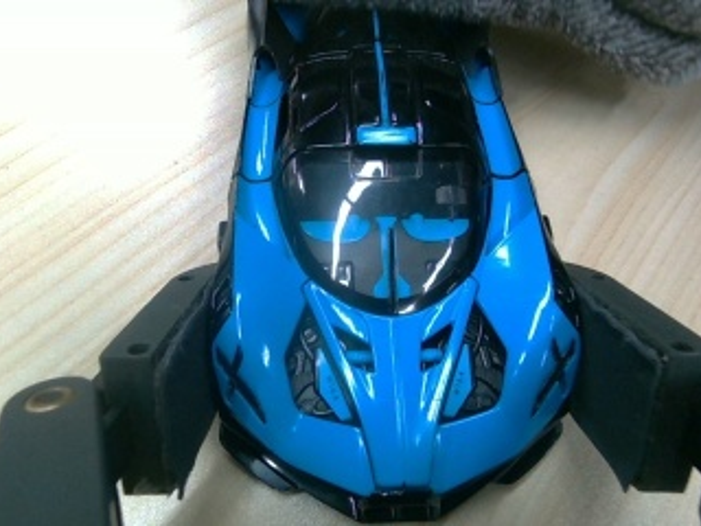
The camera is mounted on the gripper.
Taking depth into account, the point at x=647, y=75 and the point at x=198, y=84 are 13 cm apart.
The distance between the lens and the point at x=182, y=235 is 12 cm.
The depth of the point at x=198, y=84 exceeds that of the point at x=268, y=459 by 8 cm.
